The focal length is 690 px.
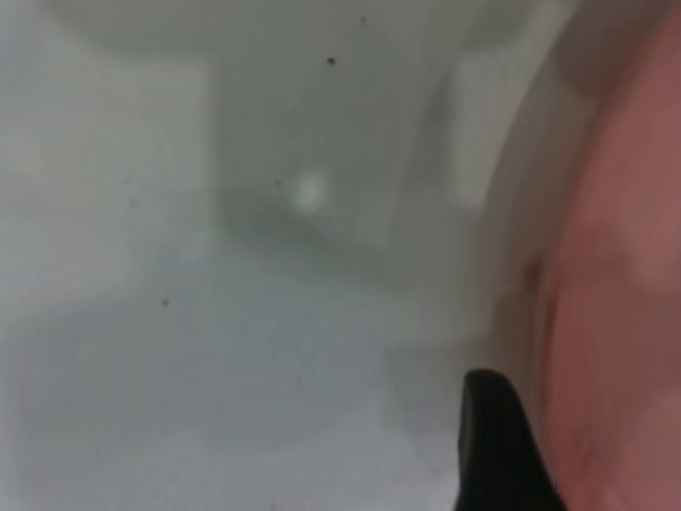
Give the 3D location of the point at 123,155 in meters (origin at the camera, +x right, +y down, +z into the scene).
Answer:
(-0.044, -0.020, 0.141)

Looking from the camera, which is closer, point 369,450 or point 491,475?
point 491,475

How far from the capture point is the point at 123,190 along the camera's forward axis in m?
0.142

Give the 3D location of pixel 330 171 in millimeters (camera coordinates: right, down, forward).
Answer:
(-2, -18, 148)

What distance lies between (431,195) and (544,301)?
1.45 inches

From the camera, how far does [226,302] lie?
151 millimetres

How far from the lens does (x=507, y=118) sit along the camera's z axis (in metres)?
0.150

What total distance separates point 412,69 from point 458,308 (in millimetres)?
55

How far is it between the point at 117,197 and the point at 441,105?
2.77 inches

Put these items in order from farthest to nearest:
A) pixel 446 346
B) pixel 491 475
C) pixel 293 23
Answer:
pixel 446 346 → pixel 293 23 → pixel 491 475

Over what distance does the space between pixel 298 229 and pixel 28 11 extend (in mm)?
66

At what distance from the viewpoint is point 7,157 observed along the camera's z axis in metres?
0.138

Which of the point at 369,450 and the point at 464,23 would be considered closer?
the point at 464,23

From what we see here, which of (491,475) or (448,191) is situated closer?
(491,475)

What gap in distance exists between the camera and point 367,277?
0.506ft

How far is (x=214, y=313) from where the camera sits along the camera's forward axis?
151mm

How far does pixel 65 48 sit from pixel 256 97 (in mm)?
37

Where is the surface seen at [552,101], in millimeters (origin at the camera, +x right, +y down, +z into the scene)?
(46, -33, 151)

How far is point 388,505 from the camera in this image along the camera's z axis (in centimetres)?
16.9

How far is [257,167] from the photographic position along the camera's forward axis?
14.5 cm

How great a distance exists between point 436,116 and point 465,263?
0.034 meters

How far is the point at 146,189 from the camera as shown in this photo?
0.469 ft

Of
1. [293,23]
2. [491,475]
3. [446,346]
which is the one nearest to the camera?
[491,475]
